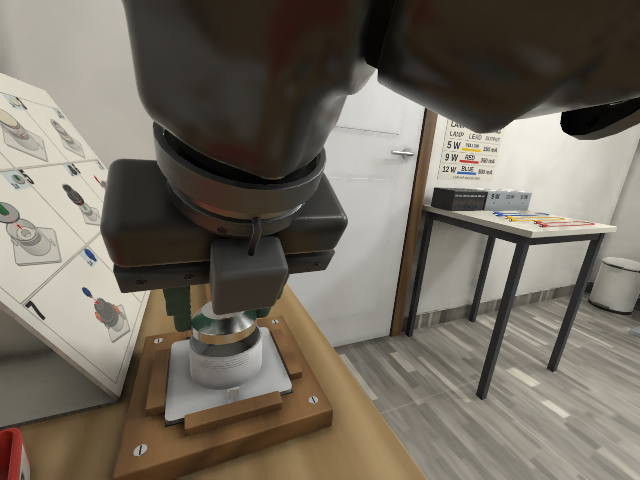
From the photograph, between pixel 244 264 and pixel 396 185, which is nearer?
pixel 244 264

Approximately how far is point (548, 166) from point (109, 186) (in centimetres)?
233.4

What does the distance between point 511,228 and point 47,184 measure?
1.26 m

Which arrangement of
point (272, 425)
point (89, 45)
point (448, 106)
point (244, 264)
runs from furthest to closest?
point (89, 45)
point (272, 425)
point (244, 264)
point (448, 106)

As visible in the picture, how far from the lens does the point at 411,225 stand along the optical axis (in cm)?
146.6

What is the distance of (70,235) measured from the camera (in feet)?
0.94

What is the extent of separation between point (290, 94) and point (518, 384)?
68.29 inches

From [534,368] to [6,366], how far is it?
1.91 m

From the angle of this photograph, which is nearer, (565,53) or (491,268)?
(565,53)

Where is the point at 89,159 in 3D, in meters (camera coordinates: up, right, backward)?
(0.130, -0.371, -0.462)

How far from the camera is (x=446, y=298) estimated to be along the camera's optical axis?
1.78m

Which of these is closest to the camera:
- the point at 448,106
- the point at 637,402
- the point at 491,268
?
the point at 448,106

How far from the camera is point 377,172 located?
131.3cm

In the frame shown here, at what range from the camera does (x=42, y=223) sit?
0.26 m

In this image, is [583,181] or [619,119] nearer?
[619,119]

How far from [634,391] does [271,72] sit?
2.11 metres

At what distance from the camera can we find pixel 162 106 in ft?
0.29

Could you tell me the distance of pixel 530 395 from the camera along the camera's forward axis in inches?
50.55

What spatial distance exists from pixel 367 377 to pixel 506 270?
1299mm

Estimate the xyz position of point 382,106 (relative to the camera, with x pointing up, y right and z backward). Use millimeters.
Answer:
(570, 267, -1224)

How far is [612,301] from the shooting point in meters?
2.12

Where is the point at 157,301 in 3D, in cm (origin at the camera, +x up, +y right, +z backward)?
(-8.0, -21.0, -37.1)

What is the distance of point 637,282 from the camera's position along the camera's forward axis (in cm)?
204.2
